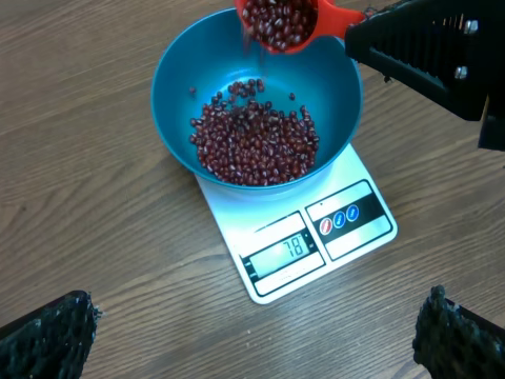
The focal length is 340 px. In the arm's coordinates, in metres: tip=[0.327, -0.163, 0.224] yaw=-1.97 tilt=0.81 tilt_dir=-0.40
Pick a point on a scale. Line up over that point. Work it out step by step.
Scale: at (344, 254)
Going straight down, the gripper lands at: (258, 315)
Offset right in the image: about 0.079 m
Offset up in the image: about 0.054 m
Image right, in the arm's axes = (cos(yaw), sin(yaw)) = (cos(-1.97), sin(-1.97)) = (-0.389, -0.921)
Image up, in the arm's axes = (-sin(yaw), cos(yaw)) = (0.921, -0.389)
Move = offset right * image right + offset up * image up = 0.079 * (-0.389, -0.921) + 0.054 * (0.921, -0.389) = (0.019, -0.094) m
New position = tip + move = (0.327, -0.163) + (0.019, -0.094) = (0.346, -0.257) m
Distance to move = sqrt(0.019^2 + (-0.094)^2) = 0.096 m
Lined up already (within 0.02 m)? 0.096 >= 0.02, so no
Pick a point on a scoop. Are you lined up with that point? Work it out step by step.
Scoop: at (286, 19)
Going straight down, the gripper lands at: (258, 315)
Offset right in the image: about 0.016 m
Offset up in the image: about 0.167 m
Image right, in the arm's axes = (cos(yaw), sin(yaw)) = (cos(-1.97), sin(-1.97)) = (-0.389, -0.921)
Image up, in the arm's axes = (-sin(yaw), cos(yaw)) = (0.921, -0.389)
Move = offset right * image right + offset up * image up = 0.016 * (-0.389, -0.921) + 0.167 * (0.921, -0.389) = (0.148, -0.080) m
New position = tip + move = (0.327, -0.163) + (0.148, -0.080) = (0.475, -0.243) m
Distance to move = sqrt(0.148^2 + (-0.080)^2) = 0.168 m
Lined up (within 0.02 m)? 0.168 >= 0.02, so no
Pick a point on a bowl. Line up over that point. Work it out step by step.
Bowl: at (167, 74)
Going straight down, the gripper lands at: (258, 315)
Offset right in the image: about -0.077 m
Offset up in the image: about 0.189 m
Image right, in the arm's axes = (cos(yaw), sin(yaw)) = (cos(-1.97), sin(-1.97)) = (-0.389, -0.921)
Image up, in the arm's axes = (-sin(yaw), cos(yaw)) = (0.921, -0.389)
Move = offset right * image right + offset up * image up = -0.077 * (-0.389, -0.921) + 0.189 * (0.921, -0.389) = (0.204, -0.003) m
New position = tip + move = (0.327, -0.163) + (0.204, -0.003) = (0.531, -0.166) m
Distance to move = sqrt(0.204^2 + (-0.003)^2) = 0.204 m
Lined up already (within 0.02 m)? 0.204 >= 0.02, so no
